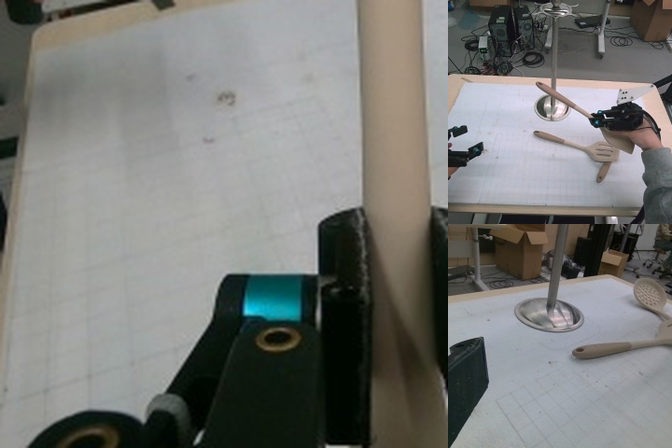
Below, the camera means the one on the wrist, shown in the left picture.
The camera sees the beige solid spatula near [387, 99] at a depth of 103 millimetres.
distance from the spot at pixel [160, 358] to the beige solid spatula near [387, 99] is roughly 236 millimetres
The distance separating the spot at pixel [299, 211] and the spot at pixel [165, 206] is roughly 96 millimetres.
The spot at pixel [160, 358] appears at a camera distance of 306 millimetres.
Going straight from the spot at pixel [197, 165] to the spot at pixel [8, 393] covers 191 millimetres.
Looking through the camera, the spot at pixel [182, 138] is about 441 millimetres away.
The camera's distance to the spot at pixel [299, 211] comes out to 355 millimetres.
